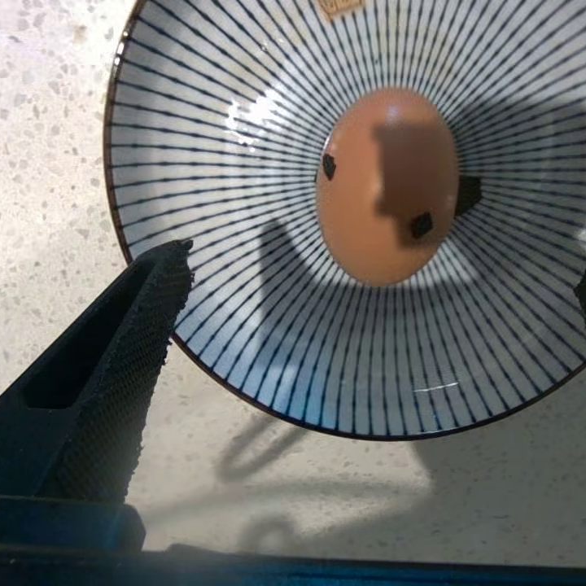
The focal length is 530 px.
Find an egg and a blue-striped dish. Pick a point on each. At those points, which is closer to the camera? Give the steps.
Egg: pixel (388, 168), depth ≈ 14.9 cm
Blue-striped dish: pixel (555, 78), depth ≈ 17.4 cm
Depths: 14.9 < 17.4
Answer: egg
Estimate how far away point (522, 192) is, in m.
0.19
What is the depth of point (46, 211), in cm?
19.5
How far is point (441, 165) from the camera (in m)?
0.15
